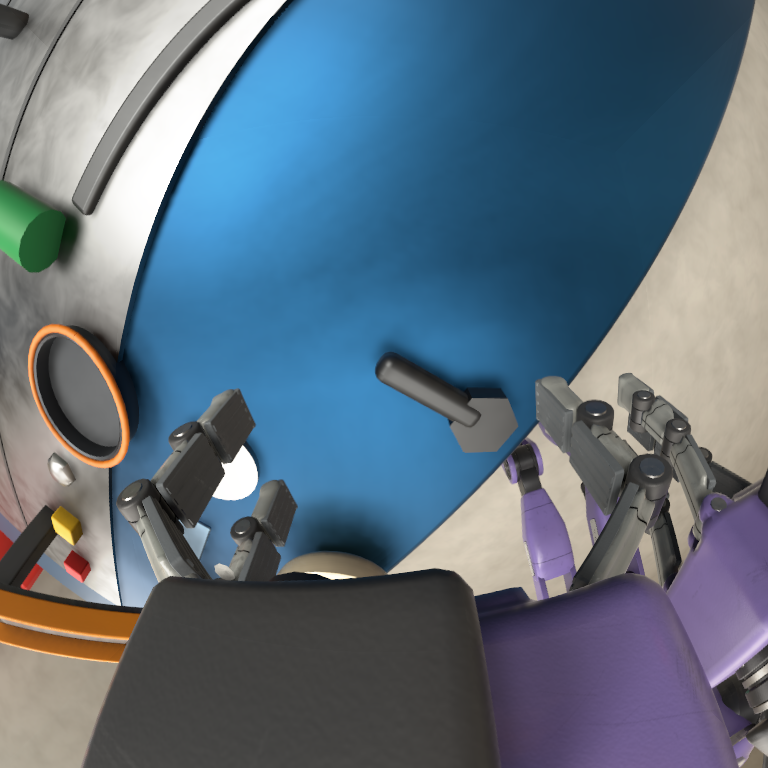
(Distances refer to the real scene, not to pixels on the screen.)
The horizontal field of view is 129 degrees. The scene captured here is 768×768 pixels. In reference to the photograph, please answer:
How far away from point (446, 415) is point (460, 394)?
0.02m

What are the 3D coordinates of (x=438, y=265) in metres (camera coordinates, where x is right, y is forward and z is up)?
(0.037, 0.222, 0.081)

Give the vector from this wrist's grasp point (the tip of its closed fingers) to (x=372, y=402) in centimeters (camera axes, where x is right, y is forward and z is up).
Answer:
(-1.6, 11.4, 0.6)

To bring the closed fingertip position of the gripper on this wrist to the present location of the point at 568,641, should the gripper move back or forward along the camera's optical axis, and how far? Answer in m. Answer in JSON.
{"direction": "back", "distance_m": 0.125}

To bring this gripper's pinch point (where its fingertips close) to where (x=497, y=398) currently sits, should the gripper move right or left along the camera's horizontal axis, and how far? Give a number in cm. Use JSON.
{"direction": "right", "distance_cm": 7.7}

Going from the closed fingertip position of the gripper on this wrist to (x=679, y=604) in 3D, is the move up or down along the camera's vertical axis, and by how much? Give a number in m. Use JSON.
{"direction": "down", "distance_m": 0.072}

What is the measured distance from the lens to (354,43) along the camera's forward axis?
0.494 ft

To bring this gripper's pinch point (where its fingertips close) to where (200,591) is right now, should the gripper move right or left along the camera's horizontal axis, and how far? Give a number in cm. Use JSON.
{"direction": "left", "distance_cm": 2.3}

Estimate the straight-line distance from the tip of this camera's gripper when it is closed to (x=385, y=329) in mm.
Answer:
107

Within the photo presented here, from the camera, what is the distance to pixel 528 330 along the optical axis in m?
0.24

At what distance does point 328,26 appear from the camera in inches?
5.62

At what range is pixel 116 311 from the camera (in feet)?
0.73

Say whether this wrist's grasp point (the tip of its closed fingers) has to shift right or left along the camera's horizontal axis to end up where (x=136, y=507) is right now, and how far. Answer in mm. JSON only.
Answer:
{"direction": "left", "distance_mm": 80}

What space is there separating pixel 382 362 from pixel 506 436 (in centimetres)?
11.6

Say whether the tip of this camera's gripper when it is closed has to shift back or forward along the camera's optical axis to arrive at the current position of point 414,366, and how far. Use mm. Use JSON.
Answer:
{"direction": "forward", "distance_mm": 86}

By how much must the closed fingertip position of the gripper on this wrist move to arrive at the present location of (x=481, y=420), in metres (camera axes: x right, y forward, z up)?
(0.067, 0.098, -0.007)

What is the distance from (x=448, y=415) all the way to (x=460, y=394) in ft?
0.06

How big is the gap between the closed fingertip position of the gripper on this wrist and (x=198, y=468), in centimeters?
8.7

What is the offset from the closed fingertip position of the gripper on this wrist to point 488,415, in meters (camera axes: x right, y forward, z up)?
(0.072, 0.096, -0.003)

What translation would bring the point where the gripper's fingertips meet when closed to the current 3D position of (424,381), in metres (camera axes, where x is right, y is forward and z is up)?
(0.022, 0.083, 0.022)
